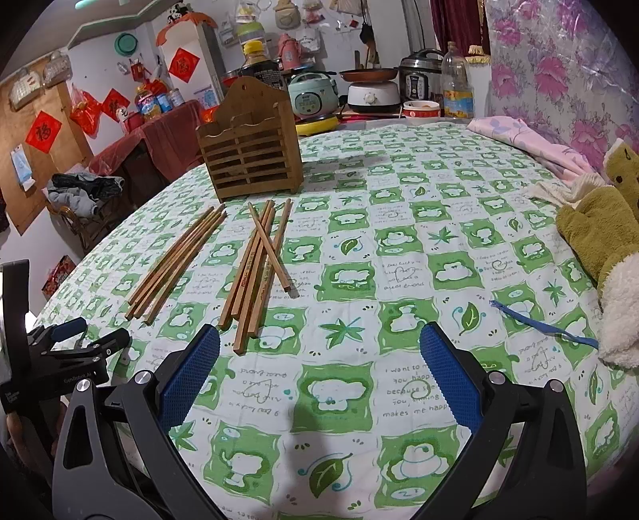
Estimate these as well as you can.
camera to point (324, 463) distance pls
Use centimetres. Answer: Approx. 9.4 centimetres.
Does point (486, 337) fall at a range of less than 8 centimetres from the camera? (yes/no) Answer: No.
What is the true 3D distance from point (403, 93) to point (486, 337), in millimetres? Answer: Approx. 1026 millimetres.
